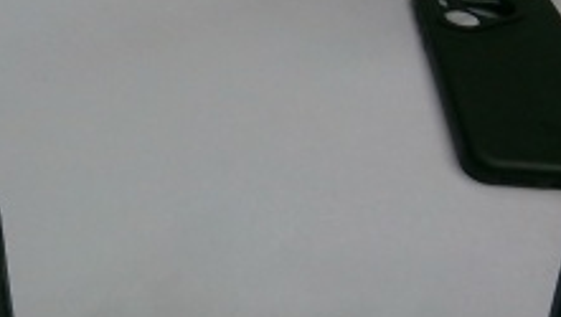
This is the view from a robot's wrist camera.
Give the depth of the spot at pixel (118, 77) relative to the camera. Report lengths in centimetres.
25.4 centimetres
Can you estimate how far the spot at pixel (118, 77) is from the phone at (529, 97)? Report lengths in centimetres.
18.4 centimetres
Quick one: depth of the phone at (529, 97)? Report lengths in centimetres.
25.6 centimetres
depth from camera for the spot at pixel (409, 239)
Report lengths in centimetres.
19.7 centimetres
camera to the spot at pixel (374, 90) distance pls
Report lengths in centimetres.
26.5 centimetres
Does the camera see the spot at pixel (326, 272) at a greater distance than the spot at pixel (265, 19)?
no
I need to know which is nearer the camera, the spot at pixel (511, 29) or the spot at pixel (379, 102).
the spot at pixel (379, 102)
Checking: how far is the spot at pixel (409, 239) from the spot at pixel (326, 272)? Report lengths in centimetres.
3.5 centimetres
